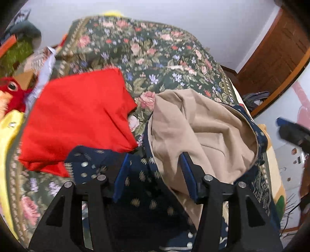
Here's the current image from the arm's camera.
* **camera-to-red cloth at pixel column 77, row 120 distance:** 17.7 cm
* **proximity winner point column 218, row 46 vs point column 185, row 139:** point column 185, row 139
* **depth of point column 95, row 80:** 21.5 cm
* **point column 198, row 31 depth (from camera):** 105.0 cm
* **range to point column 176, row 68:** 29.6 cm
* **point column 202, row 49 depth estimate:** 44.3 cm
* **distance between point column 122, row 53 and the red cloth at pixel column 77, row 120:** 29.2 cm
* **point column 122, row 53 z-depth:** 34.6 cm
